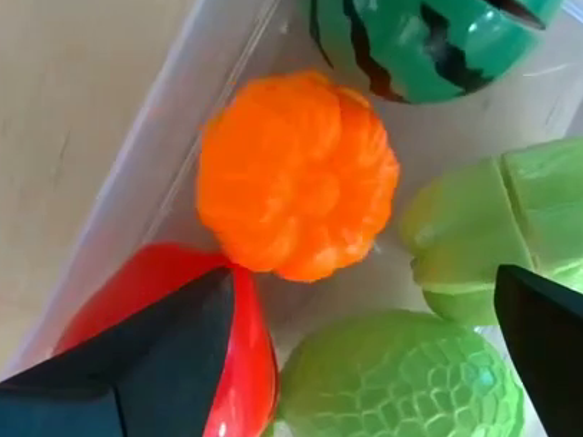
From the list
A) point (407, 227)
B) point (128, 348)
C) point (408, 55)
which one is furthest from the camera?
point (407, 227)

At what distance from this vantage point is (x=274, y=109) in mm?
103

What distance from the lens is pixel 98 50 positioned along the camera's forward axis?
0.133 meters

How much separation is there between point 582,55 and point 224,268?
12.8cm

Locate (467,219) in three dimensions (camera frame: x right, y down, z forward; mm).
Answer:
(47, 0, 121)

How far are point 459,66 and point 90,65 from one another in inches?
3.93

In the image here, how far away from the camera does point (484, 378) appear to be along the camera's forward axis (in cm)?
11.5

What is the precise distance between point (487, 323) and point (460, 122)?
62mm

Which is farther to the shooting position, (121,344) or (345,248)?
(345,248)

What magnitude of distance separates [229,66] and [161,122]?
2.6cm

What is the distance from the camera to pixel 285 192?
0.104m

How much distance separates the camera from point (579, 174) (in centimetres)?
11.6

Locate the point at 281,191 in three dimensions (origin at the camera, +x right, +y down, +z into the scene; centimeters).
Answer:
(-0.2, -0.6, 10.3)

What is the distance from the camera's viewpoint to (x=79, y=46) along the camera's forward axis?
0.434 feet

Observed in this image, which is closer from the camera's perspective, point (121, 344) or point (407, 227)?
point (121, 344)

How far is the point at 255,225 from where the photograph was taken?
0.103 metres

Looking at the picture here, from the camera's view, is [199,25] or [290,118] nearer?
[290,118]

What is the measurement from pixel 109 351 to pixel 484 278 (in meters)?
0.090

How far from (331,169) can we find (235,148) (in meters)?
0.022

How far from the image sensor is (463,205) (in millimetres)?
122

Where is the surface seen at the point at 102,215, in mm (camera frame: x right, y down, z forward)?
(-57, -1, 145)

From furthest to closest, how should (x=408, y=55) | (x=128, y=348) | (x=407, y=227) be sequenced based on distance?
(x=407, y=227)
(x=408, y=55)
(x=128, y=348)

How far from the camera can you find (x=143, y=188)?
14.4 centimetres
